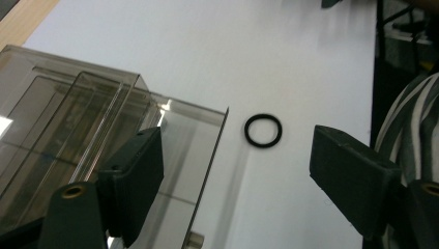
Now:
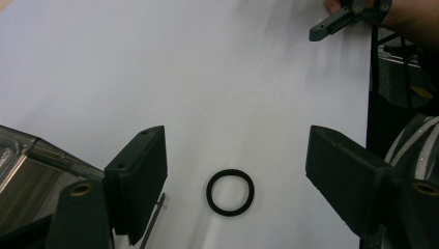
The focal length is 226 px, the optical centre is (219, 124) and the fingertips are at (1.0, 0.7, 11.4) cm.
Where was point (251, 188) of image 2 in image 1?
[280, 127]
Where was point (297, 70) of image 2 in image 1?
[311, 35]
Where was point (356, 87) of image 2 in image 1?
[363, 48]
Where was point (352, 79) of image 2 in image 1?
[359, 42]
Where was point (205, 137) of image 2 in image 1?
[239, 91]
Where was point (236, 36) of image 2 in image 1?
[257, 11]
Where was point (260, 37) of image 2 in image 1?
[277, 11]
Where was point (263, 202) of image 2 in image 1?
[290, 138]
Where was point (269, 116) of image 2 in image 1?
[290, 74]
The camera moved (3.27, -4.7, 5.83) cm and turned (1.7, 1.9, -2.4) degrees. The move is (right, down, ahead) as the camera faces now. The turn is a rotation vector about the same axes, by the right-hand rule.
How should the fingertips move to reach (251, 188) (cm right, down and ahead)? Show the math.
Same point in image 1: (280, 127)
Lens distortion: small
Corrected for the turn = (280, 127) rotated by (-1.7, -1.9, 2.4) degrees = (272, 136)
Parallax in y = 136 - 188 = -52 px
Pixels from centre = 136 - 124 = 12 px
Depth = (focal length · move down - pixels from centre · move ahead) / parallax = (226 · (-4.7) - 12 · 5.83) / (-52) = (-1062.2 - 69.96) / (-52) = -1132.16 / (-52) = 21.8 cm
Right of the camera = (x - centre x) · depth / focal length = (251 - 219) · 21.8 / 226 = 3.1 cm
Down from the camera = (y - centre y) · depth / focal length = (188 - 124) · 21.8 / 226 = 6.2 cm
From the fingertips = (right, down, depth) - fingertips = (3.1, 6.2, 21.8) - (1.0, 0.7, 11.4) = (2.1, 5.5, 10.4) cm
Would the fingertips close on that exact spot? no
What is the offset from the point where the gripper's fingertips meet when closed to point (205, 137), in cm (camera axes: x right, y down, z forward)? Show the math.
Same point in image 1: (239, 91)
Lens distortion: small
Corrected for the turn = (239, 91) rotated by (-1.7, -1.9, 2.4) degrees = (233, 99)
Parallax in y = 99 - 137 = -38 px
Pixels from centre = 99 - 124 = -25 px
Depth = (focal length · move down - pixels from centre · move ahead) / parallax = (226 · (-4.7) - (-25) · 5.83) / (-38) = (-1062.2 - (-145.75)) / (-38) = -916.45 / (-38) = 24.1 cm
Right of the camera = (x - centre x) · depth / focal length = (205 - 219) · 24.1 / 226 = -1.5 cm
Down from the camera = (y - centre y) · depth / focal length = (137 - 124) · 24.1 / 226 = 1.4 cm
From the fingertips = (right, down, depth) - fingertips = (-1.5, 1.4, 24.1) - (1.0, 0.7, 11.4) = (-2.5, 0.7, 12.7) cm
Would the fingertips close on that exact spot? no
